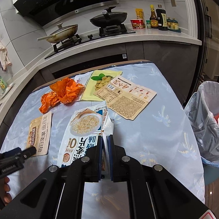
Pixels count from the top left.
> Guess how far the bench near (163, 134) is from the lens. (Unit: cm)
18 centimeters from the camera.
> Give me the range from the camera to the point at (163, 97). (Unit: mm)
Its depth is about 239 millimeters.
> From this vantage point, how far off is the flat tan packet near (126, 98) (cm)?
Maybe 26 centimeters.
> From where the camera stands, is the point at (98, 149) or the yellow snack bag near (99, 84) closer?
That would be the point at (98, 149).
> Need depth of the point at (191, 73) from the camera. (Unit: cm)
Depth: 67 centimeters.
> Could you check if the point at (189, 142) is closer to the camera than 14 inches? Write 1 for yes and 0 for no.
1
